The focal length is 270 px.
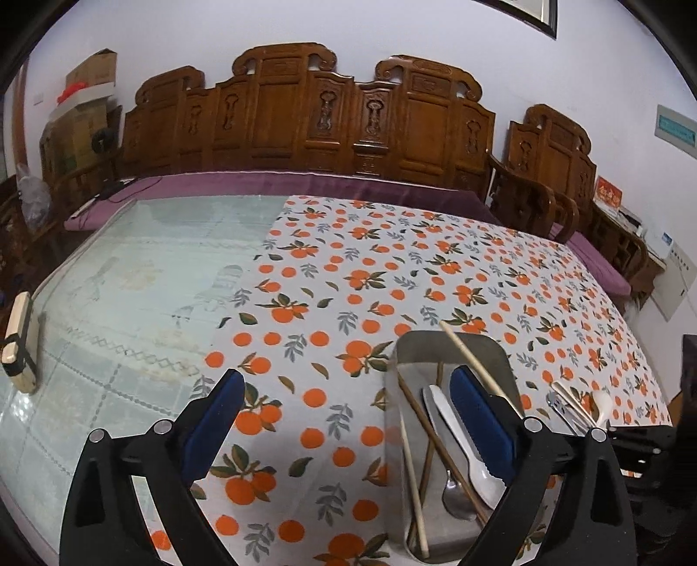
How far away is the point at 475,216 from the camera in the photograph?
0.942 metres

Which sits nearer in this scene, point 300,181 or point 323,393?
point 323,393

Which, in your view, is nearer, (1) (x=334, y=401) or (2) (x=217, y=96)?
(1) (x=334, y=401)

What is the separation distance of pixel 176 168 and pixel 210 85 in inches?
19.50

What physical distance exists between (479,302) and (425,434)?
23.7 cm

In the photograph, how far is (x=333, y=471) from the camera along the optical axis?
19.2 cm

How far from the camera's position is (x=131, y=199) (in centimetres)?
56.8

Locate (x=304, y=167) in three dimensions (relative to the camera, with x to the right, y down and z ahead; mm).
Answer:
(-203, -599, 1131)

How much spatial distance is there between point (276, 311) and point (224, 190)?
0.833 meters

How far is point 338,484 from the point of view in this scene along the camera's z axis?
183 millimetres

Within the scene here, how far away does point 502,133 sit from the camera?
1.023 meters

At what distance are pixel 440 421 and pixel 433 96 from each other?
4.302 feet

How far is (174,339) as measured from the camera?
27.6 cm

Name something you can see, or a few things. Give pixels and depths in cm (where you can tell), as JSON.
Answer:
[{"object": "metal spoon", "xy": [455, 496], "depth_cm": 17.3}, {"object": "orange-print tablecloth", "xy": [392, 270], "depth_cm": 41.2}, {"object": "white plastic knife", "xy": [468, 449]}]

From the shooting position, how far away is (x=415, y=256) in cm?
45.2

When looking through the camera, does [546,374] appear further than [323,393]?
Yes

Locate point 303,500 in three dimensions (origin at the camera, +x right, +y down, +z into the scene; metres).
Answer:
(-0.036, 0.166, 0.170)

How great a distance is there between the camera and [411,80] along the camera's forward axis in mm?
913
